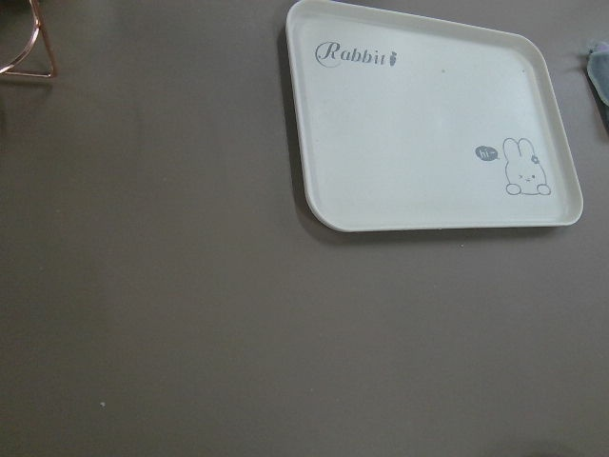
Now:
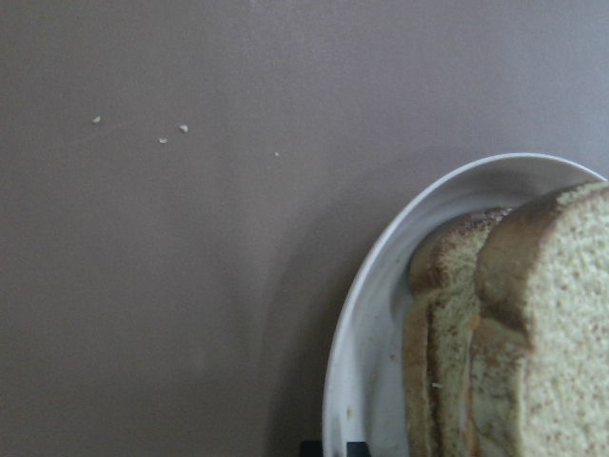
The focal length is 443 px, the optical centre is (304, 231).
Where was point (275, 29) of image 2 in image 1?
[421, 436]
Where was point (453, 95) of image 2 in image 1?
[510, 428]
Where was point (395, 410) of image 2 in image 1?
out of view
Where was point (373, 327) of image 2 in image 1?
out of view
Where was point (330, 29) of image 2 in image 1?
[445, 422]
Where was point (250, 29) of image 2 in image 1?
[411, 442]
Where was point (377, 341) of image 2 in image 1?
out of view
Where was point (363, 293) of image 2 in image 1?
out of view
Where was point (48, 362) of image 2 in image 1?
out of view
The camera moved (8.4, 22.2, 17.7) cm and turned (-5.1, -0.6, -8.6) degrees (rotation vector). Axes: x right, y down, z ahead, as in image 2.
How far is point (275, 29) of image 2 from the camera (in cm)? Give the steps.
Same point in image 1: (421, 436)
Lens distortion: small
Corrected for the turn = (421, 436) rotated by (5.1, 0.6, 8.6) degrees = (393, 405)
Disparity in y = 405 − 29 = 376 px
Pixels from centre = 405 − 231 = 174 px
Depth = (focal length × move down − pixels from centre × move ahead) ÷ disparity = (443 × 22.2 − 174 × 17.7) ÷ 376 = (9834.6 − 3079.8) ÷ 376 = 6754.8 ÷ 376 = 18.0 cm
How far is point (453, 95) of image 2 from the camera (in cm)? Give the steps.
Same point in image 1: (510, 428)
Lens distortion: small
Corrected for the turn = (510, 428) rotated by (5.1, 0.6, 8.6) degrees = (480, 411)
Disparity in y = 411 − 95 = 316 px
Pixels from centre = 411 − 231 = 180 px
Depth = (focal length × move down − pixels from centre × move ahead) ÷ disparity = (443 × 22.2 − 180 × 17.7) ÷ 316 = (9834.6 − 3186) ÷ 316 = 6648.6 ÷ 316 = 21.0 cm
